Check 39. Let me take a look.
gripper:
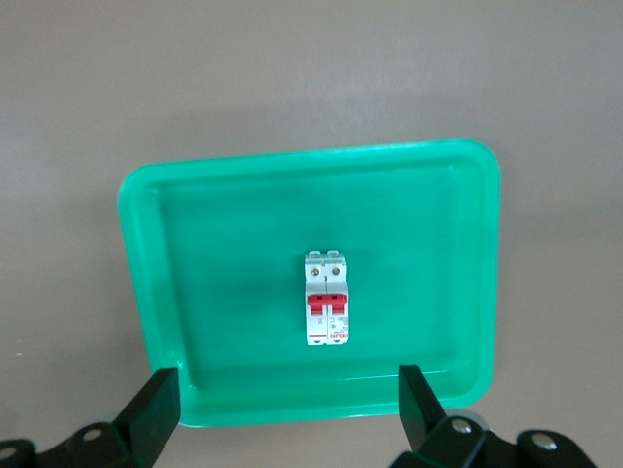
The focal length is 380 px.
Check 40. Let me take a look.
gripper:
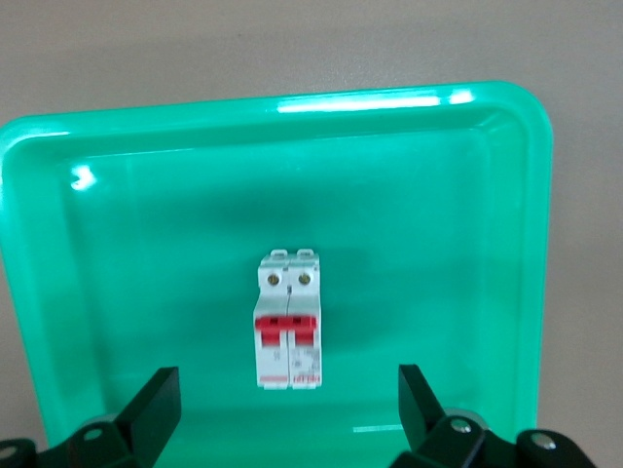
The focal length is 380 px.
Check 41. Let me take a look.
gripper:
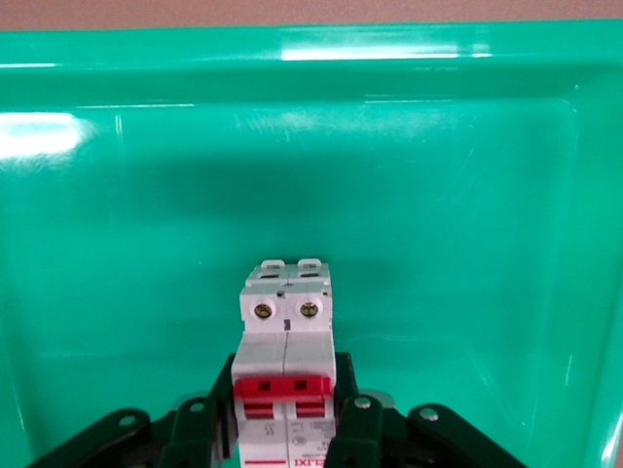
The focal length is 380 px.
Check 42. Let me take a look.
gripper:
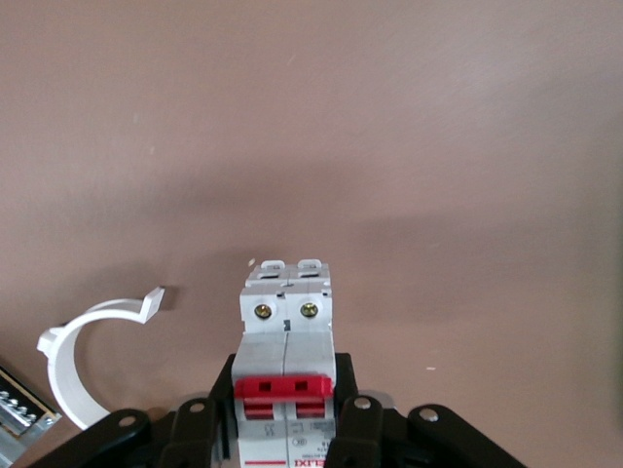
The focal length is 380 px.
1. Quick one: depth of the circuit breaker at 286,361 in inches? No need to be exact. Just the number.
5
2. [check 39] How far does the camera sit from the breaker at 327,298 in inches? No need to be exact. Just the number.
12
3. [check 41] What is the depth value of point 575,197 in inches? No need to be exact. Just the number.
7
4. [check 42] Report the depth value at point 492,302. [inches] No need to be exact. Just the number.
11
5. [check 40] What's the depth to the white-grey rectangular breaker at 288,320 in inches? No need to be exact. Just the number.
8
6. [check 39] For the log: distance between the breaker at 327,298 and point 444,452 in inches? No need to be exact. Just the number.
8
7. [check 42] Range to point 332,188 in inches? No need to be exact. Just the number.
10
